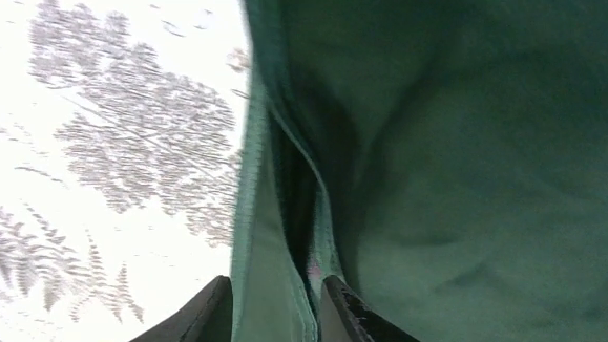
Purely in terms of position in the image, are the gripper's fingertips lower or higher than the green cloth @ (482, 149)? lower
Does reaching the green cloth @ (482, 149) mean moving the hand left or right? right
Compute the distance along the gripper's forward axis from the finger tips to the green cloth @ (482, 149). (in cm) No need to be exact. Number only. 2
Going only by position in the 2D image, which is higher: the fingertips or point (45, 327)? the fingertips
